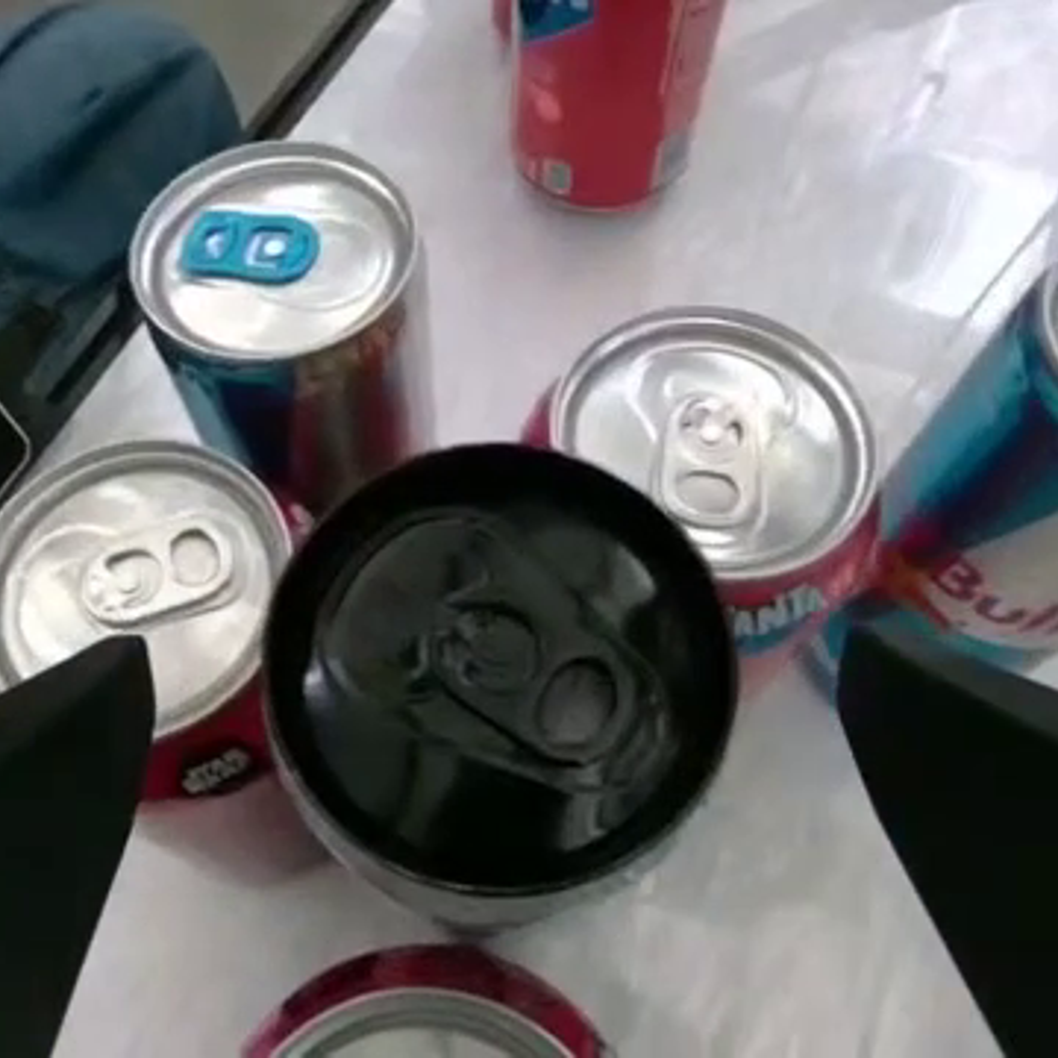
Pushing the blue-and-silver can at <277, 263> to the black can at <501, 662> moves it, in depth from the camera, closer
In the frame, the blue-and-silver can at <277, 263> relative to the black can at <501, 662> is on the left.
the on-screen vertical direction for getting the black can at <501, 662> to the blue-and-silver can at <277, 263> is up
